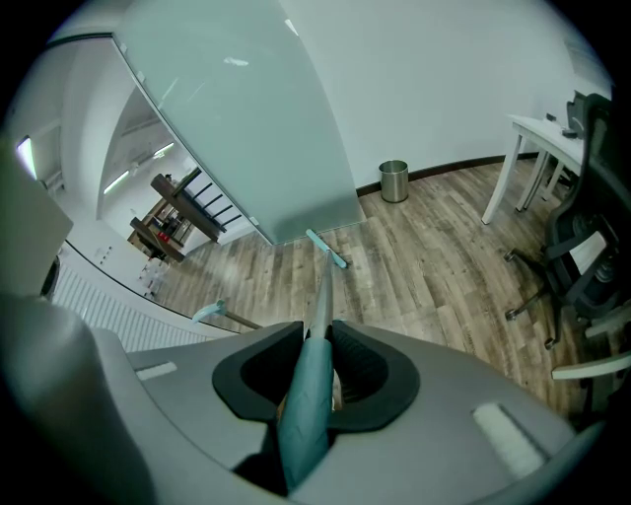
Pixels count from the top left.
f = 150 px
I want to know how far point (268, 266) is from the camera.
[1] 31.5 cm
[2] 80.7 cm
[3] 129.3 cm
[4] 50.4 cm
[3] 129.3 cm
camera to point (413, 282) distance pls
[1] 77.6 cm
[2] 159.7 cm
[1] 77.6 cm
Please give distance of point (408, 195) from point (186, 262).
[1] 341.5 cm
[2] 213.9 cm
[1] 341.5 cm
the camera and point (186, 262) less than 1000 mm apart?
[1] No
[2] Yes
[1] No
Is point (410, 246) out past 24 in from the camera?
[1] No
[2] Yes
[2] Yes
